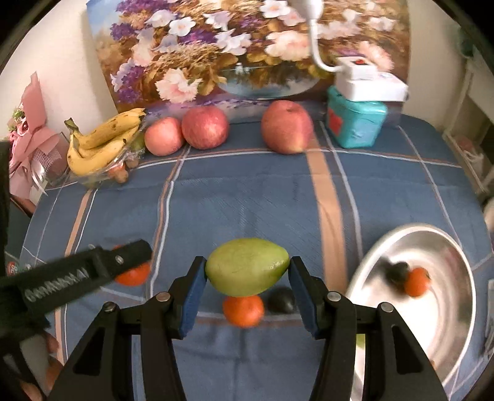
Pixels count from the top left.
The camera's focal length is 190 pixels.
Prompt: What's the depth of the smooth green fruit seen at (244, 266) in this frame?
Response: The camera is 10.5 cm from the smooth green fruit seen at (244, 266).

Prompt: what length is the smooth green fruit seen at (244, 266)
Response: close to 5.1 cm

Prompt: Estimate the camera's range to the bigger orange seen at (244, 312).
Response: Somewhere near 14.8 cm.

